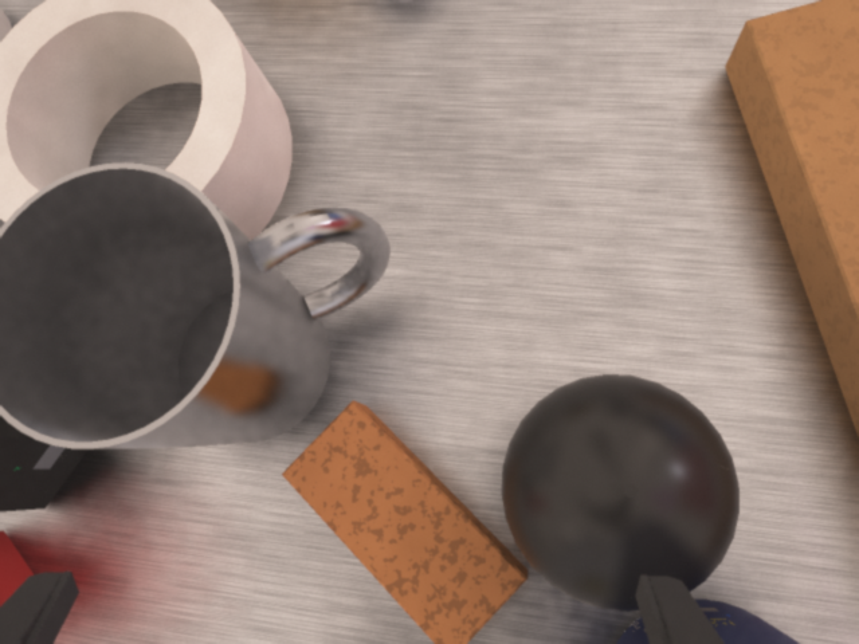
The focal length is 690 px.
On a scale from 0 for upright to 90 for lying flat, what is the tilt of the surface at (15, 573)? 0 degrees
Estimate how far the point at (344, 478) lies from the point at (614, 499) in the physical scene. 9.5 cm
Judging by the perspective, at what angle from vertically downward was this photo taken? 15 degrees
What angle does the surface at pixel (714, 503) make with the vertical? 50 degrees
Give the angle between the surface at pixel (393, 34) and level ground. 0 degrees
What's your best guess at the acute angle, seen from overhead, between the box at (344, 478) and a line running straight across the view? 45 degrees
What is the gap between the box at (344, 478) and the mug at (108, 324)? 1.3 cm
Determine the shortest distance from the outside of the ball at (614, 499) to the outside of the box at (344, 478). 0.7 cm
